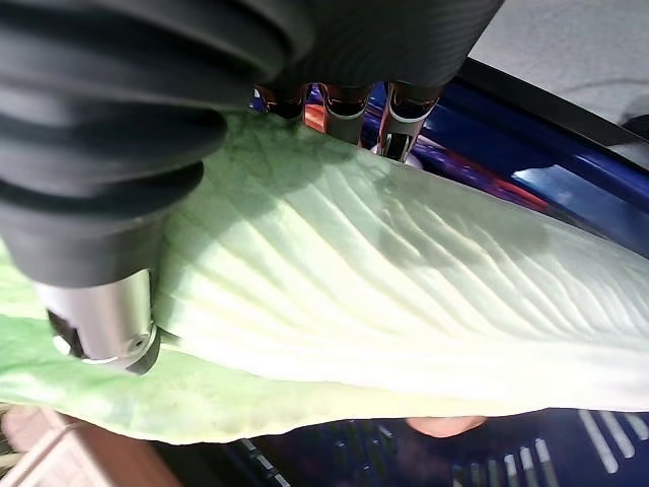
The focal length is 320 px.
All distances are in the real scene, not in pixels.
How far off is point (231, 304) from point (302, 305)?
0.059 ft

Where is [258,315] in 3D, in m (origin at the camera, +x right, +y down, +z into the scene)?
(-0.013, 0.015, 0.083)

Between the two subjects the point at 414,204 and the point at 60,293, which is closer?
the point at 60,293

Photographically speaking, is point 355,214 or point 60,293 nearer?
point 60,293

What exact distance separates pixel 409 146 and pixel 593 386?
0.106 m

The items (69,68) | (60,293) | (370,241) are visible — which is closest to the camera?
(69,68)

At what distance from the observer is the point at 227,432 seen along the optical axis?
10.8cm

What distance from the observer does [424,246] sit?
87mm

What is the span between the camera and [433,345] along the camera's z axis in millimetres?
92

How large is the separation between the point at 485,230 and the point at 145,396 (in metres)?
0.114

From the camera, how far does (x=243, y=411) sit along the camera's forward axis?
0.354 ft

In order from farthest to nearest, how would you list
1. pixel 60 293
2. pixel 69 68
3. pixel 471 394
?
pixel 471 394 → pixel 60 293 → pixel 69 68

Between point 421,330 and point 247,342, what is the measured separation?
0.048 m

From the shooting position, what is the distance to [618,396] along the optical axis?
0.105 meters

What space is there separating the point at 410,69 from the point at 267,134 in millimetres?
38

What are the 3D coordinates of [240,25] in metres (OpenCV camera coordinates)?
(-0.009, -0.031, 0.044)

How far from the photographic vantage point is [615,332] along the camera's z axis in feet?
0.315

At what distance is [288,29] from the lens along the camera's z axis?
0.051 m

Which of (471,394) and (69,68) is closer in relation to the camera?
(69,68)

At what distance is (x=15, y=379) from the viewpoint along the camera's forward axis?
9.8 cm

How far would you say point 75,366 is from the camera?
0.329ft

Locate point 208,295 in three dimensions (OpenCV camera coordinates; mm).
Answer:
(-25, 10, 81)

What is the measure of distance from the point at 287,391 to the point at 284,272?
5.1cm
